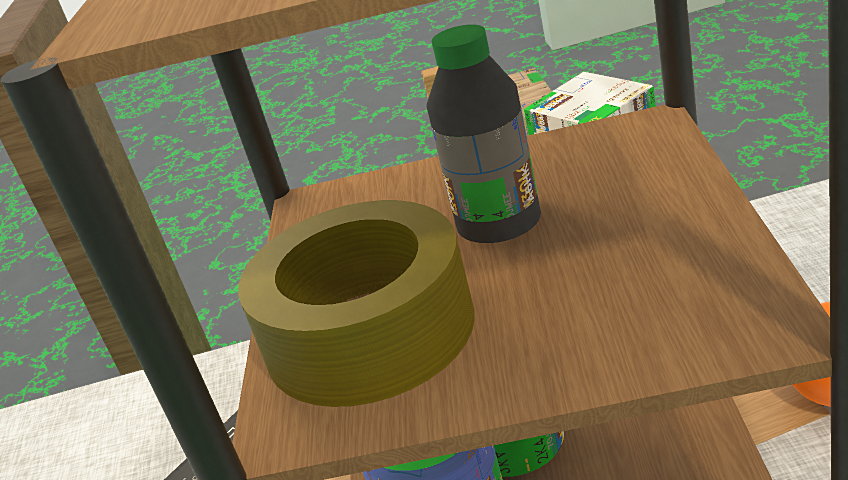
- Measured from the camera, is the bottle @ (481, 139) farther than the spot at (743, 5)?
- No
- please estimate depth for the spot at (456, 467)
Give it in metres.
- About 0.540 m
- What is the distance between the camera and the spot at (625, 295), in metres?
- About 0.495 m
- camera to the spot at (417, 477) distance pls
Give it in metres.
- About 0.538 m
